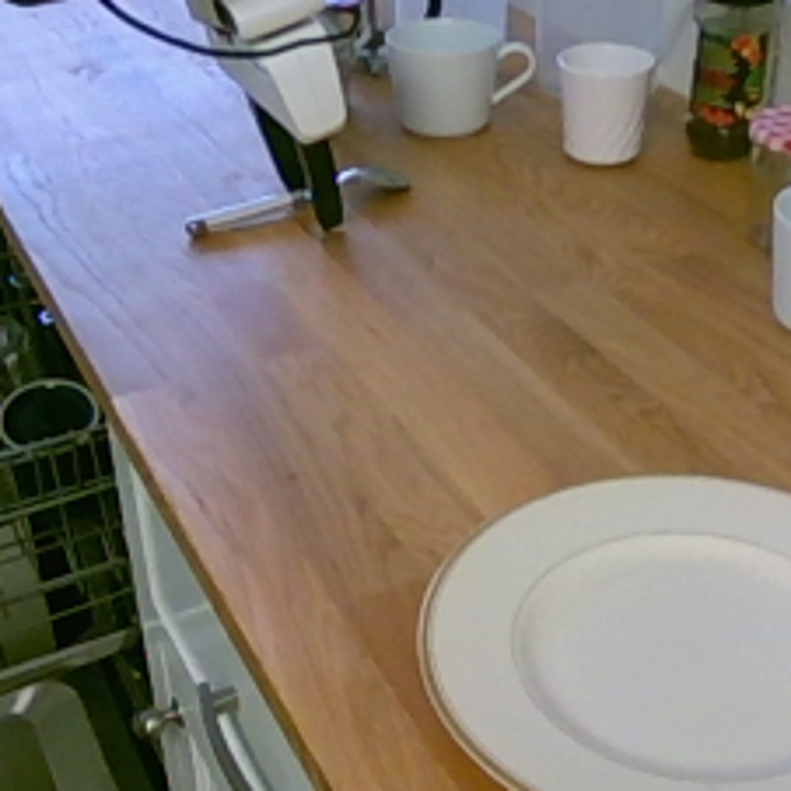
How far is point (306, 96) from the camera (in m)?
0.931
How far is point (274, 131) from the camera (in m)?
1.082
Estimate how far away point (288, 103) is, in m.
0.928
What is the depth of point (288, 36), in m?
0.920
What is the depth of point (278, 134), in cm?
108.5
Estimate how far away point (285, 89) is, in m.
0.924
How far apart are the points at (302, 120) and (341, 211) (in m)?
0.116
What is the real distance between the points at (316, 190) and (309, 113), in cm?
9.2
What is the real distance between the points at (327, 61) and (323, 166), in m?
0.100
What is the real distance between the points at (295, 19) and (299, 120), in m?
0.067
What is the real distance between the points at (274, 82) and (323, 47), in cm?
4.1
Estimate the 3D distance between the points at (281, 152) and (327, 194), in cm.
9.1
